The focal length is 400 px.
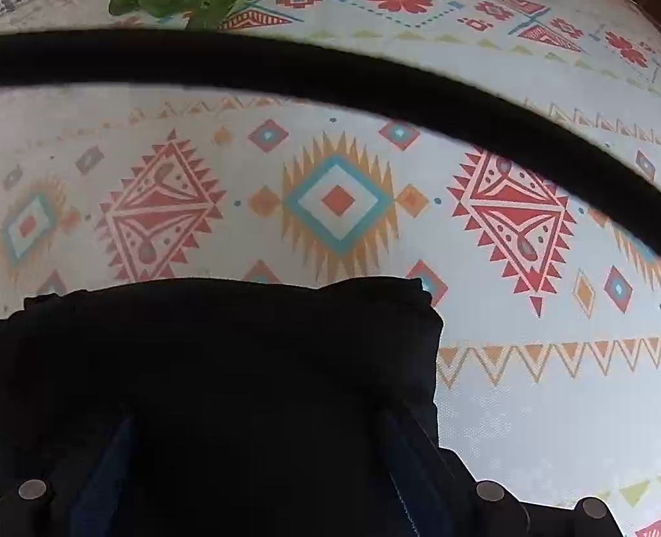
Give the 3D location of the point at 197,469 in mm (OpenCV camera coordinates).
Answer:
(-35, 56, 96)

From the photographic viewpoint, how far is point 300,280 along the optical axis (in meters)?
0.19

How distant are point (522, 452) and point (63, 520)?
0.18 metres

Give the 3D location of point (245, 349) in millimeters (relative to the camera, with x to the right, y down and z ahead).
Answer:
(-25, 24, 116)

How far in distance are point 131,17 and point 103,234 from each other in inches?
9.27

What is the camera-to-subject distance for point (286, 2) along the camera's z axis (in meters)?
0.28

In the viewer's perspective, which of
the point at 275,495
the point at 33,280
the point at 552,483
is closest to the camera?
the point at 275,495

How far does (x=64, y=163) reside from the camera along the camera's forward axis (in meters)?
0.22

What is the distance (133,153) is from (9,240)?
0.339 feet

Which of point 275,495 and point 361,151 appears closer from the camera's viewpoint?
point 275,495

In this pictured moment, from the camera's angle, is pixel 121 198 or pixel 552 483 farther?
pixel 121 198

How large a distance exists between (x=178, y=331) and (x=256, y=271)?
7.7 centimetres

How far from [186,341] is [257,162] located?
130mm

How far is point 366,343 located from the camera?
0.12 m

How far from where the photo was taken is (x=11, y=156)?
0.741 ft

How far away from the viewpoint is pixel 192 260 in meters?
0.19

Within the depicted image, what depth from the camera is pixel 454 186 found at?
210mm

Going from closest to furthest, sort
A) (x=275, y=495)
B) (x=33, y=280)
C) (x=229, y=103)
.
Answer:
(x=275, y=495)
(x=33, y=280)
(x=229, y=103)

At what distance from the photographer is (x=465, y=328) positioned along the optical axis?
18.0 cm

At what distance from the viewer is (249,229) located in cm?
19.8

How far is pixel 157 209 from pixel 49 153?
117 mm

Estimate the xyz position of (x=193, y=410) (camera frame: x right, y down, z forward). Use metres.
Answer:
(-0.039, 0.041, 0.104)

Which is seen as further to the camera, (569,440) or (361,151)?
(361,151)
